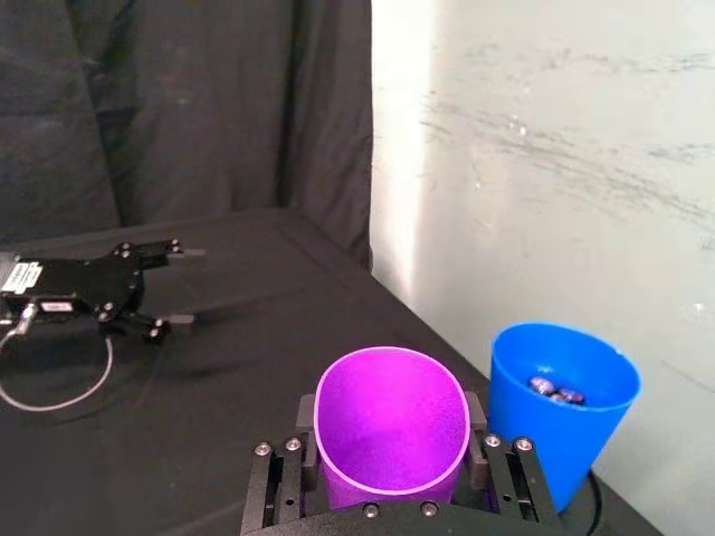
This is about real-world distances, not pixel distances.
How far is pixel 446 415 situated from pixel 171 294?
0.499 m

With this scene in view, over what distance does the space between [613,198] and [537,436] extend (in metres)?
0.491

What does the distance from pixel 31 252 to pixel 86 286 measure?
1.353 feet

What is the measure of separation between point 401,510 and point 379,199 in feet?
3.594

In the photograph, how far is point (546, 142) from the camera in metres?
0.651

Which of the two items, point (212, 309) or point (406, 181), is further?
point (406, 181)

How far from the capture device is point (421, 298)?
42.18 inches

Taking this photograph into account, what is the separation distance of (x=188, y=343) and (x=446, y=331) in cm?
64.6

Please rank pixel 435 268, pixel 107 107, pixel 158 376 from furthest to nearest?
pixel 435 268, pixel 107 107, pixel 158 376

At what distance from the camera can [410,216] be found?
104.4 cm

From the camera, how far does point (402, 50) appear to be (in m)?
0.942

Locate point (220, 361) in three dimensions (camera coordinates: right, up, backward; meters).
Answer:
(-0.143, -0.098, -0.462)

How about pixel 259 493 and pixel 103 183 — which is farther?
pixel 103 183

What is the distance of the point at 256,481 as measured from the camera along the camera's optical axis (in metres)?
0.129

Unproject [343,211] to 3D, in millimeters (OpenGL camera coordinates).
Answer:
(-27, 118, -913)

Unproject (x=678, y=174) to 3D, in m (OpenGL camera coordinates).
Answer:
(0.366, 0.107, -0.496)

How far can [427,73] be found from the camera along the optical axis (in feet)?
2.890

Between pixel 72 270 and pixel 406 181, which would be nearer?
pixel 72 270

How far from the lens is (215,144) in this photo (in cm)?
78.0

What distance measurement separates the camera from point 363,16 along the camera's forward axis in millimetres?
793

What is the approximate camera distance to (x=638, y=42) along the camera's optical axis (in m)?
0.509

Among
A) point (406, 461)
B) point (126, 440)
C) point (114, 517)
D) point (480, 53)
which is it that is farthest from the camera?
point (480, 53)

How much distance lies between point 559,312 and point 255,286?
46.8 cm
